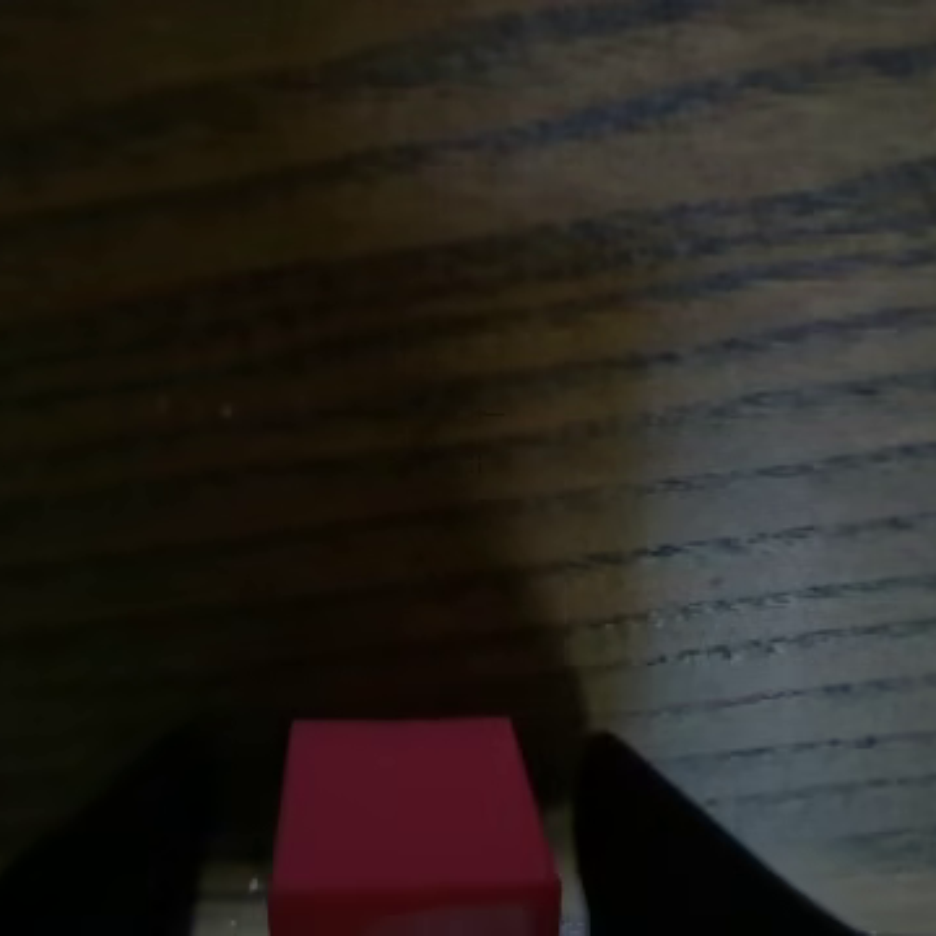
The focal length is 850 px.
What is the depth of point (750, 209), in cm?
8.8
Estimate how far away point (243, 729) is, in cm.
10.0
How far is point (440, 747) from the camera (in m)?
0.09
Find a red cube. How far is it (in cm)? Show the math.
Position in the image: (412, 848)
Edge pixels: (279, 826), (539, 826)
Size in the image = 539 − 279 = 260 px
Actual size ≈ 2.5 cm
Depth = focal length × actual size / size in the image = 850 × 2.5 / 260 = 8.2 cm
